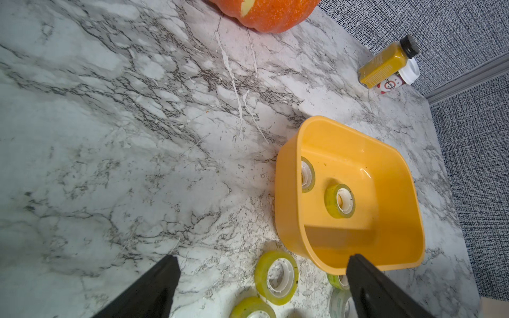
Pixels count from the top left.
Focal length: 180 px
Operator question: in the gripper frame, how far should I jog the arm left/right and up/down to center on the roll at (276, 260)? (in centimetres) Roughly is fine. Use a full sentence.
The in-plane displacement from the gripper axis to the roll at (276, 260) amounts to 2 cm right and 9 cm down.

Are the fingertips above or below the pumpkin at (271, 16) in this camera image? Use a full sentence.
In the camera image, the fingertips are below the pumpkin at (271, 16).

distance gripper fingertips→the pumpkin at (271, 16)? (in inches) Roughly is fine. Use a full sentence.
From the fingertips, the distance to the pumpkin at (271, 16) comes to 10 in.

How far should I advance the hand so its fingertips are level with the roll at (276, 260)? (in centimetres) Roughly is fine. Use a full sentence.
Moving straight along its axis, the tool tip reaches the level of the roll at (276, 260) after 6 cm.

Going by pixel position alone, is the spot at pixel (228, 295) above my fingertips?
No.

